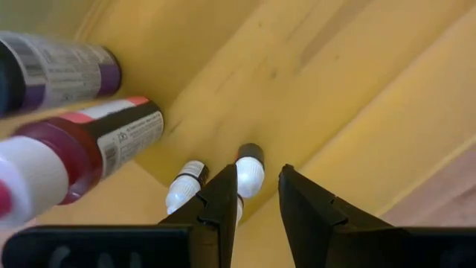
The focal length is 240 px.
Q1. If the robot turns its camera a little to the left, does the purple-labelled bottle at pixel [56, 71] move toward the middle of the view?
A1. yes

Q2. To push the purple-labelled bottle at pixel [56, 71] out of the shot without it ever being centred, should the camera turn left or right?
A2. right

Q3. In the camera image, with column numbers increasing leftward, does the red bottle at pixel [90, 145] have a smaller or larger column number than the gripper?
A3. larger

